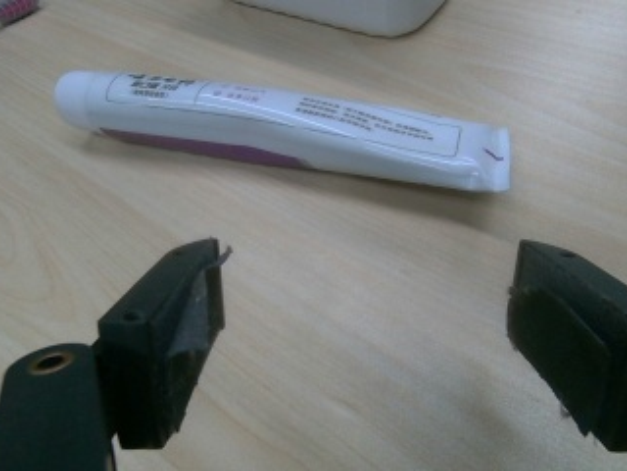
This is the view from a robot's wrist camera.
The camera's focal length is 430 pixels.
Looking at the white toothpaste tube, how wide is it? No need to be exact. 30 millimeters or so.
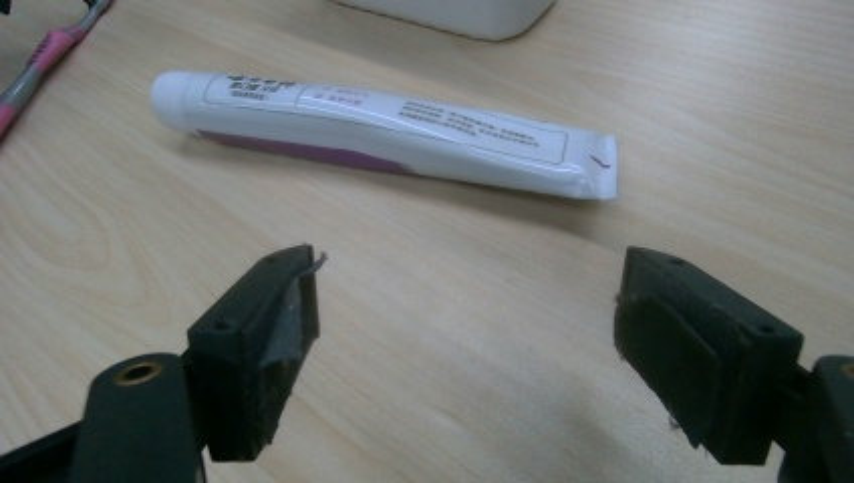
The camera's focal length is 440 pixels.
Looking at the toothpaste tube, how wide is it? No need to be exact. 29 millimeters or so.
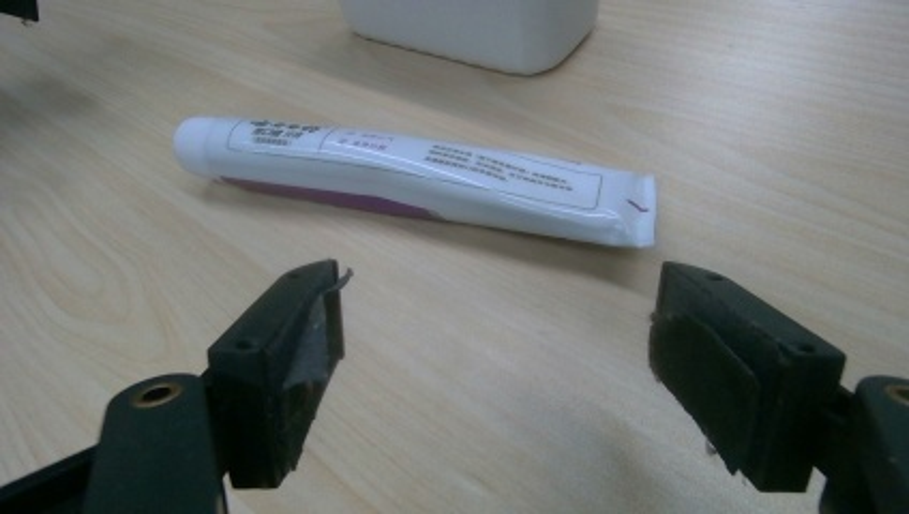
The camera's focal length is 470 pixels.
Looking at the mid-body, how wide is it? No need to be exact. 24 millimeters or so.
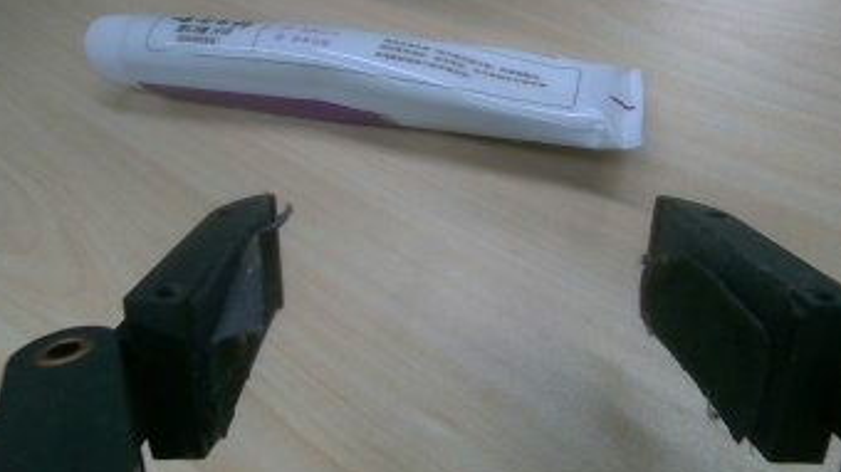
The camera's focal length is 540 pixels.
Looking at the tube, how wide is it? No need to be exact. 26 millimeters or so.
